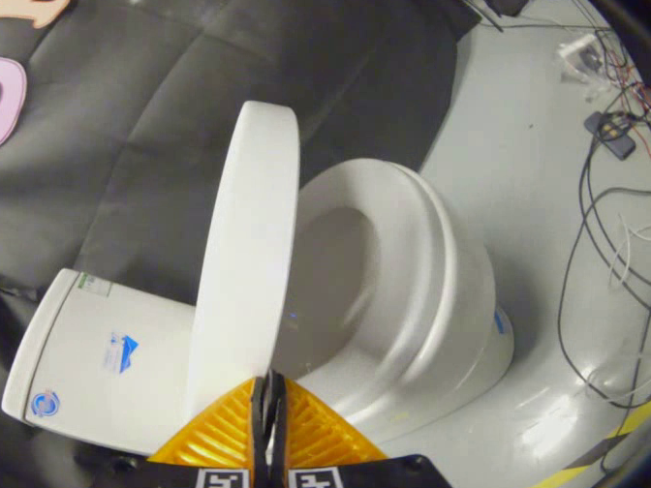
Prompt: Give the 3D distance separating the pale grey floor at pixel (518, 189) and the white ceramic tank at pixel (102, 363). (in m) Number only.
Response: 0.777

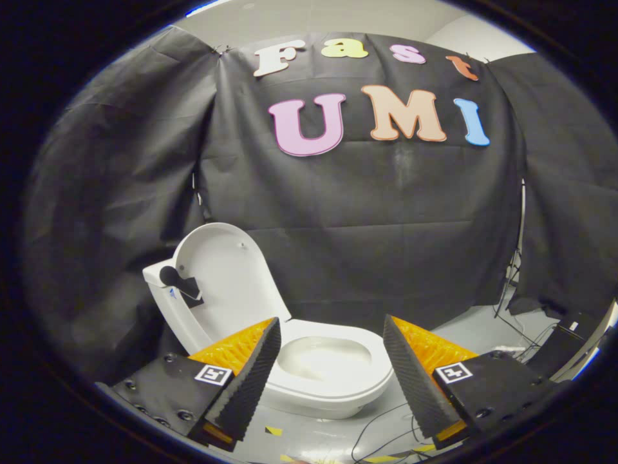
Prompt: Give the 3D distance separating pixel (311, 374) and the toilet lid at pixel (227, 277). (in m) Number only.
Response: 0.413

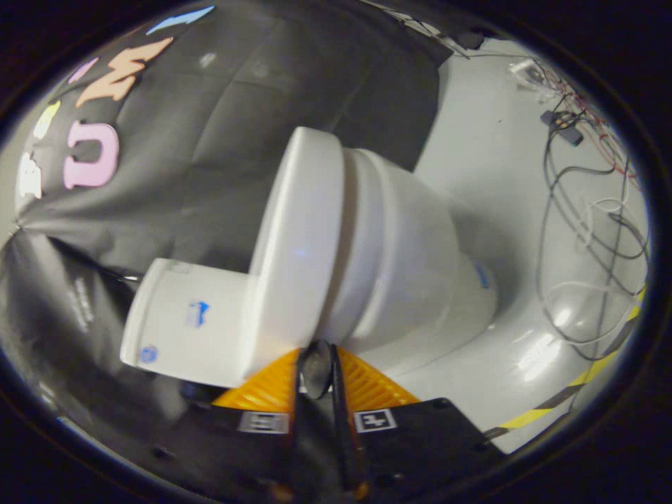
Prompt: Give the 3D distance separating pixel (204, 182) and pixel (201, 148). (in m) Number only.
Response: 0.120

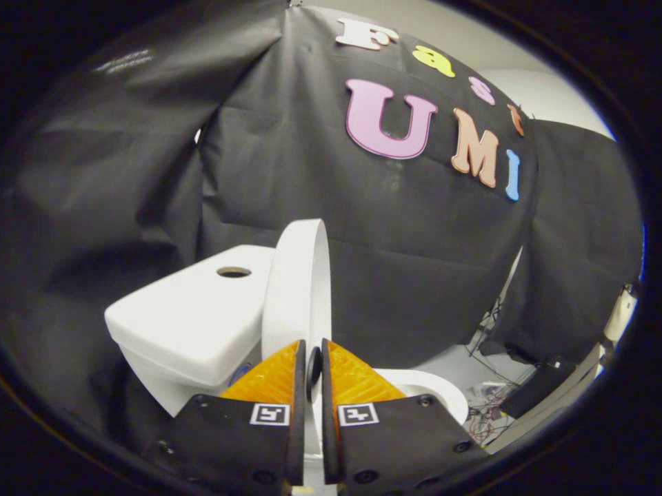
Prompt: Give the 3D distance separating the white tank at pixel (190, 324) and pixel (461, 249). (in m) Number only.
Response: 0.869

